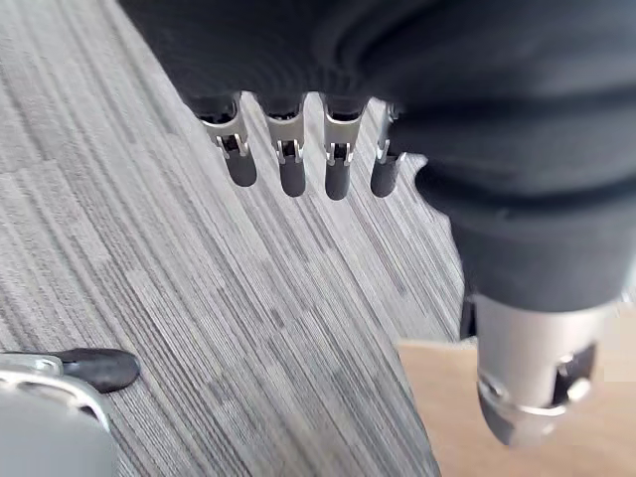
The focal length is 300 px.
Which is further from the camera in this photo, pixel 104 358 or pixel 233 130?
pixel 104 358

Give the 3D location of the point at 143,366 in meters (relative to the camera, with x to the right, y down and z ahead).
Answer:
(-0.307, 0.200, 0.505)

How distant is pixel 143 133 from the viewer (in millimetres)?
582

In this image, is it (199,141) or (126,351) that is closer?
(126,351)

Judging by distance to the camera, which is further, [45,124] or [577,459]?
[45,124]

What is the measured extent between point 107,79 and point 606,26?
0.76m

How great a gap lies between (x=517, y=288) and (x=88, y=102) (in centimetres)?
73.0

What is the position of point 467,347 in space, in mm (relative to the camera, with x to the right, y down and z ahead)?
(255, 182, 546)

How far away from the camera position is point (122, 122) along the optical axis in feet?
1.87

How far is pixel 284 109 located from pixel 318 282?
0.62 m

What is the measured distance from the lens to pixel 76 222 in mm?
500

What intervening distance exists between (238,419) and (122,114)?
61.4 cm

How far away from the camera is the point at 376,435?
709mm

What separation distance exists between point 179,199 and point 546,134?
640 millimetres

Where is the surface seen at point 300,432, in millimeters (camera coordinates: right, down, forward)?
(-54, 382, 619)

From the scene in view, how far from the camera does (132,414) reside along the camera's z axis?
48.6 cm

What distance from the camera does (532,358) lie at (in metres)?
0.07

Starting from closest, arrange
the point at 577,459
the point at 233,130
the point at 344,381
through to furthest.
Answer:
the point at 233,130 → the point at 577,459 → the point at 344,381

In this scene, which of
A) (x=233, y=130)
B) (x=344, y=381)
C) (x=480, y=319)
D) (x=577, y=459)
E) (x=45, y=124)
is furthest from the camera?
(x=344, y=381)

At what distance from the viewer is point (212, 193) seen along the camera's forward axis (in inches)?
24.63

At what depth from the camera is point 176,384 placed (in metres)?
0.53

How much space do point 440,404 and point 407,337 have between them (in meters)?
0.21

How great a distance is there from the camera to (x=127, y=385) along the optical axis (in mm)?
486
